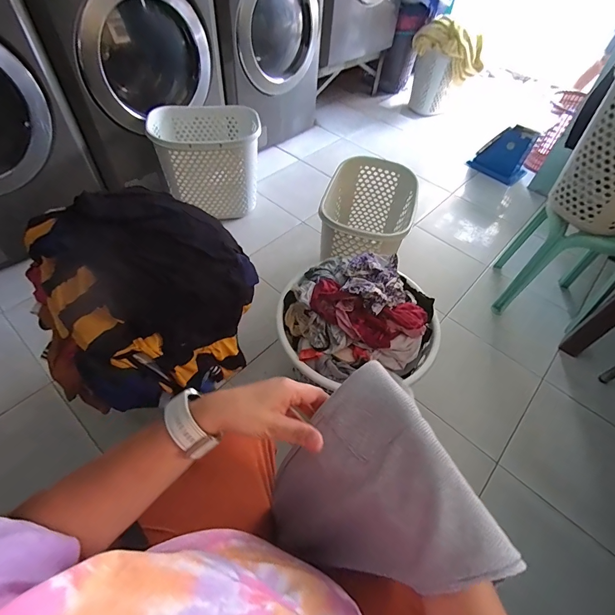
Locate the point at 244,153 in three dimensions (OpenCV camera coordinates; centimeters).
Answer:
(-25.3, -61.9, 141.7)

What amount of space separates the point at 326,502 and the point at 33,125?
1476 mm

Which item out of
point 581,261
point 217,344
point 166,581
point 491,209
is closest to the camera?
point 166,581

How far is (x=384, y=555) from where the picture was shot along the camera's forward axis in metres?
0.360

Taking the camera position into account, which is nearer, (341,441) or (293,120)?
(341,441)

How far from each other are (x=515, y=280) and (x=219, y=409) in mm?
1316

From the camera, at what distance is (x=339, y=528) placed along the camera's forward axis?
15.94 inches

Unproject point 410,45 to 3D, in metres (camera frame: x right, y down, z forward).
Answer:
(0.662, -1.691, 2.270)

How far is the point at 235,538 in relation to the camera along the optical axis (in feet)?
1.265

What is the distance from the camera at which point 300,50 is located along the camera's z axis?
1793 mm

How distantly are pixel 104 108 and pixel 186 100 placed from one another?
345 mm

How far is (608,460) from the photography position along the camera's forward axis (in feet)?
3.637

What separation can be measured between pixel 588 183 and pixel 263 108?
58.83 inches

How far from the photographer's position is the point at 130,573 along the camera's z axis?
26.0 cm

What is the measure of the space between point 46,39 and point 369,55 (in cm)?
186.2

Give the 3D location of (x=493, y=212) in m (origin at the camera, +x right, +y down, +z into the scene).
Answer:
(1.121, -0.572, 2.120)

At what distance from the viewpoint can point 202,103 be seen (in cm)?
157.2

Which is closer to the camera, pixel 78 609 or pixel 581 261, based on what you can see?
pixel 78 609

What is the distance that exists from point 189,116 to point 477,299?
1.454m

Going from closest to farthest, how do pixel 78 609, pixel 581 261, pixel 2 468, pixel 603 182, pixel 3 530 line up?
pixel 78 609 < pixel 3 530 < pixel 603 182 < pixel 2 468 < pixel 581 261

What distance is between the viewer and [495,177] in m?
1.956

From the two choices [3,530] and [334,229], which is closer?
[3,530]

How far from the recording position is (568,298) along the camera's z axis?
152.4cm
